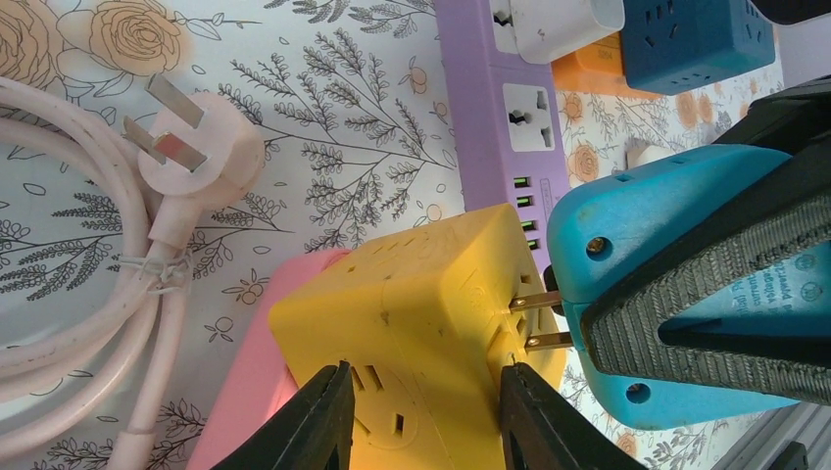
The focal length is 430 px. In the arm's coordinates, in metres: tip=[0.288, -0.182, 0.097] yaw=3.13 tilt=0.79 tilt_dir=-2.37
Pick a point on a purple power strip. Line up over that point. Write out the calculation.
Purple power strip: pixel (480, 68)
Spot straight below the gripper: (424, 386)
Gap right in the image ~ 0.081 m
Gap up in the image ~ 0.123 m
Image right, in the arm's axes = (cos(yaw), sin(yaw)) = (cos(3.13), sin(3.13)) = (-1.000, 0.012)
Image up, in the arm's axes = (-sin(yaw), cos(yaw)) = (-0.012, -1.000)
Move = gap right * image right + gap up * image up = 0.081 * (-1.000, 0.012) + 0.123 * (-0.012, -1.000) = (-0.082, -0.122) m
Target = tip + move = (0.288, -0.182) + (-0.082, -0.122) = (0.206, -0.304) m
Length of the move = sqrt((-0.082)**2 + (-0.122)**2) = 0.147 m
Lined up before moving (within 0.02 m)? 0.147 >= 0.02, so no
